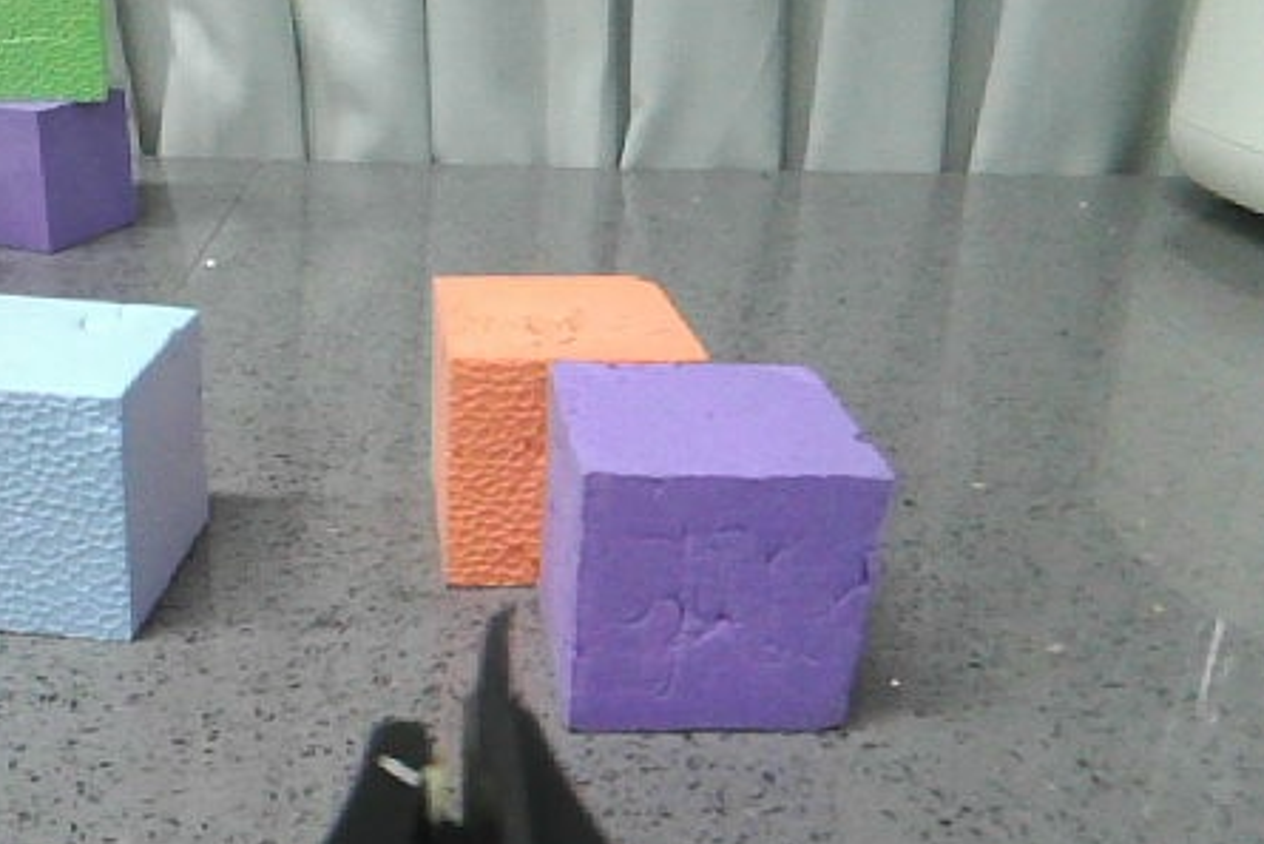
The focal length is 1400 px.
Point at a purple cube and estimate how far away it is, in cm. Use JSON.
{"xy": [711, 541], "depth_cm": 26.7}
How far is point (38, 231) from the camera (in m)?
0.591
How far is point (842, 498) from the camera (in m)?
0.264
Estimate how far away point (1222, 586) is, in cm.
34.4
